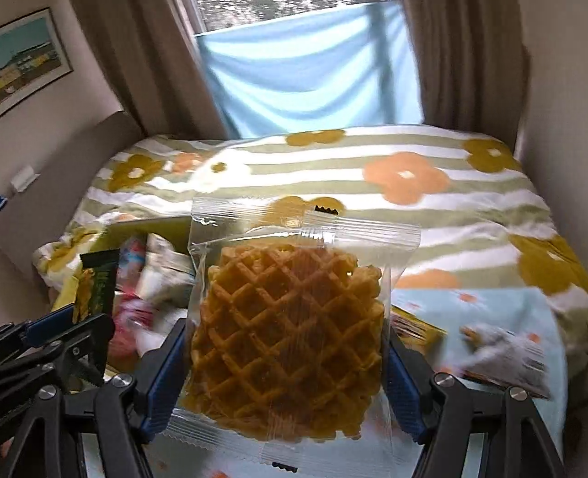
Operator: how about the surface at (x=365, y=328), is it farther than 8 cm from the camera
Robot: yes
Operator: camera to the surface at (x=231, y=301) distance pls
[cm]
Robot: about 10.0 cm
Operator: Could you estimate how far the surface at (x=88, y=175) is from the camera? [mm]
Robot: about 1145 mm
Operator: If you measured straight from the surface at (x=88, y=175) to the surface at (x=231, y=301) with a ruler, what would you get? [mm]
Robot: about 1518 mm
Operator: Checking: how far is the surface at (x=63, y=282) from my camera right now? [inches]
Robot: about 28.3 in
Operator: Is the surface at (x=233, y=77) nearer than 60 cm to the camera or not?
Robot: no
